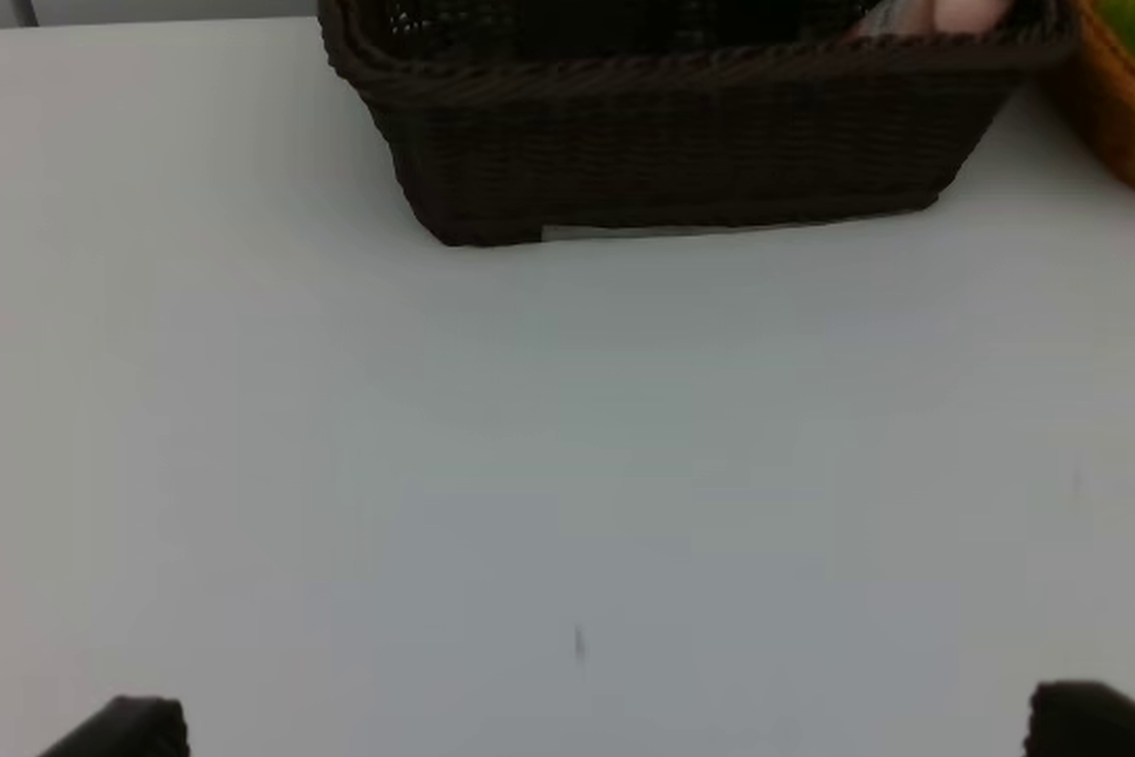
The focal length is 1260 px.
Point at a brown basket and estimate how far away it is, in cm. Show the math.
Pixel: (684, 132)
Opposite edges: (348, 78), (1023, 78)
Size in pixels = 1023 - 348 = 675 px
True size ≈ 25.5 cm
Depth = focal length * true size / size in pixels = 1260 * 25.5 / 675 = 47.6 cm
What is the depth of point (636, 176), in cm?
51.1
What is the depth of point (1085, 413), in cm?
49.5
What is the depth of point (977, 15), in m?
0.51
